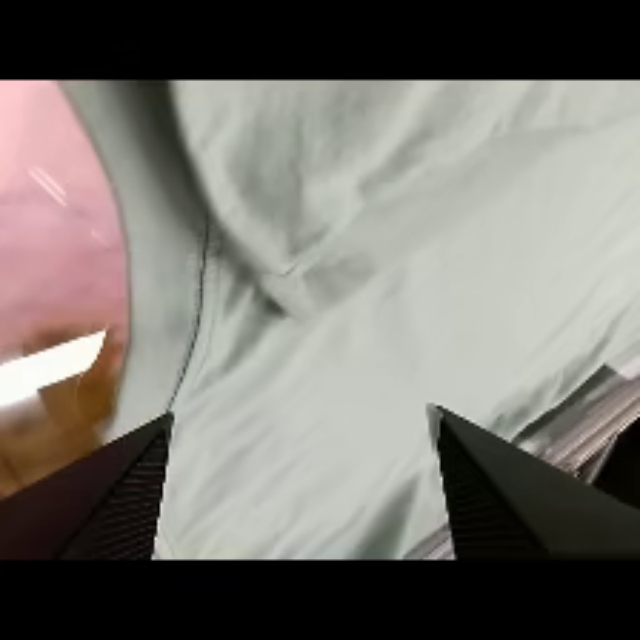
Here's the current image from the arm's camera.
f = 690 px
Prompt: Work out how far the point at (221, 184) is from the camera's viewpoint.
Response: 209 millimetres

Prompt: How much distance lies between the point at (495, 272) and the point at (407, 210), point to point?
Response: 102 millimetres

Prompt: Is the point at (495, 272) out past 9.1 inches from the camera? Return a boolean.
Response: True

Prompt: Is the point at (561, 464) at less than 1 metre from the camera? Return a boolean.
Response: True

